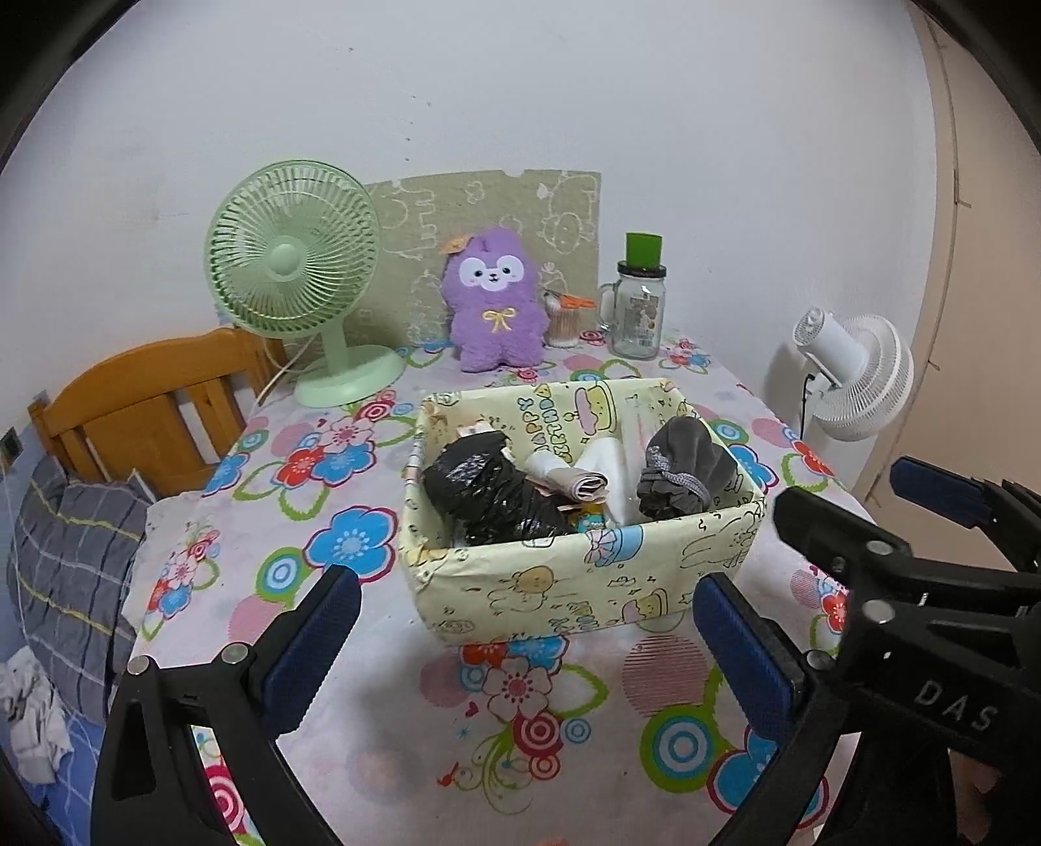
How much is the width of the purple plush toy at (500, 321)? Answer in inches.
Best guess: 4.9 in.
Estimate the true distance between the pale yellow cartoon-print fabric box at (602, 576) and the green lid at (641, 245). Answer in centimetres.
Around 46.9 cm, point to point.
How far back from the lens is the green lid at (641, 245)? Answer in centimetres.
It's 48.1 cm away.
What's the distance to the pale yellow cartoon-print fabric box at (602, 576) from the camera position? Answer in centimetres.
Close to 19.4 cm.
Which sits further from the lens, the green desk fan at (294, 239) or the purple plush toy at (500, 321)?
That's the purple plush toy.
